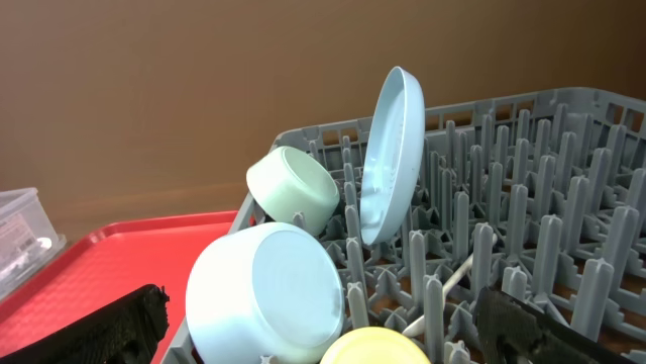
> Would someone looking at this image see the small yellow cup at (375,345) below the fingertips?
Yes.
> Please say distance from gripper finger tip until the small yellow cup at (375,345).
Approx. 9.1 cm.
